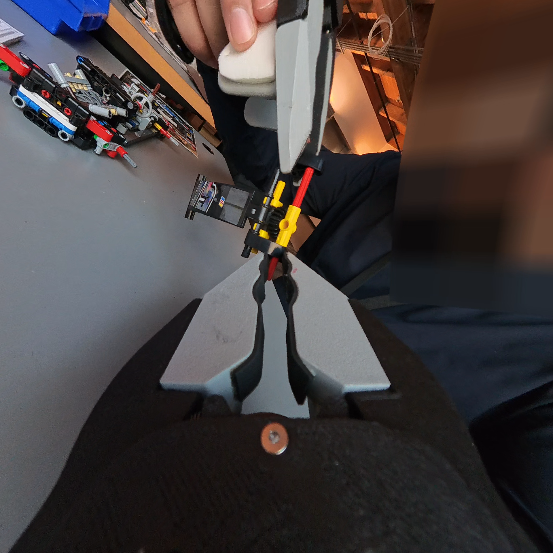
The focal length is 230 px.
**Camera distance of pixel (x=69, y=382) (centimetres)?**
It's about 10.7 centimeters away.

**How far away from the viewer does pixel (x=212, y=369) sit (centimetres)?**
Its depth is about 6.8 centimeters.

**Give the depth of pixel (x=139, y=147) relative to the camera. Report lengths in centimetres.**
About 30.9 centimeters.

